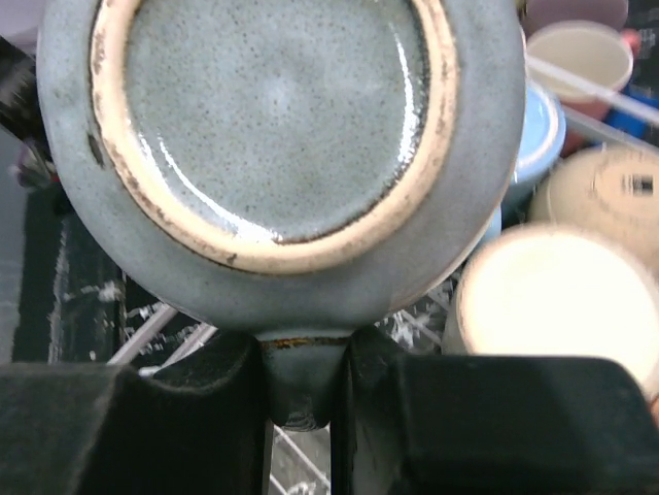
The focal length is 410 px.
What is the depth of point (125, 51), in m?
0.07
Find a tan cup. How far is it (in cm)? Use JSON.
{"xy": [587, 48], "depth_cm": 33.7}
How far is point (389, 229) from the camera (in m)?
0.07
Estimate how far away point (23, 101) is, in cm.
41.6
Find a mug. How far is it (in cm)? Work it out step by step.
Location: (284, 164)
Endpoints: (78, 215), (490, 215)
Apparent size = 490 - 78 = 412 px
Actual size ≈ 8.1 cm
Distance = focal length * actual size / apparent size = 410 * 8.1 / 412 = 8.1 cm
